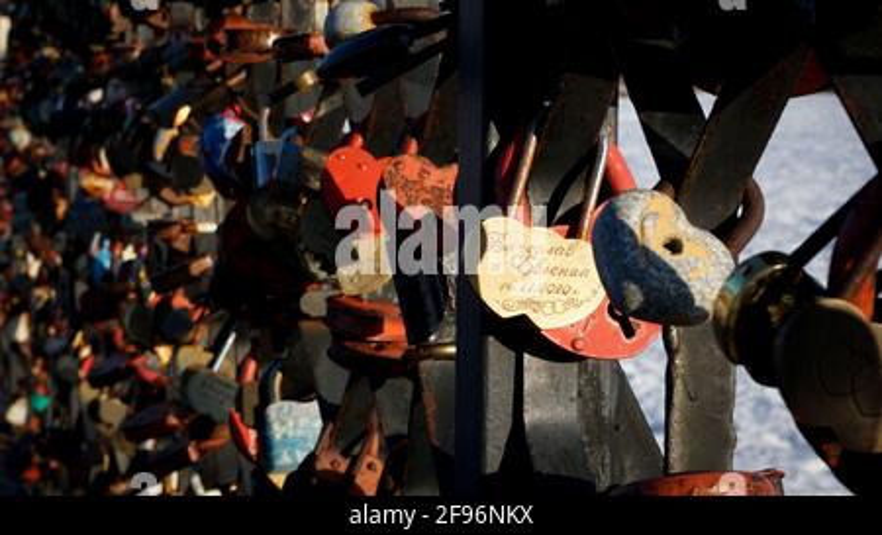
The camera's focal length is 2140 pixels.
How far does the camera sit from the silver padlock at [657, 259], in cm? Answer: 91.1 centimetres
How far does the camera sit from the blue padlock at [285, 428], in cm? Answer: 157.3 centimetres
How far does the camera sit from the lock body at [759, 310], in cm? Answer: 84.7 centimetres
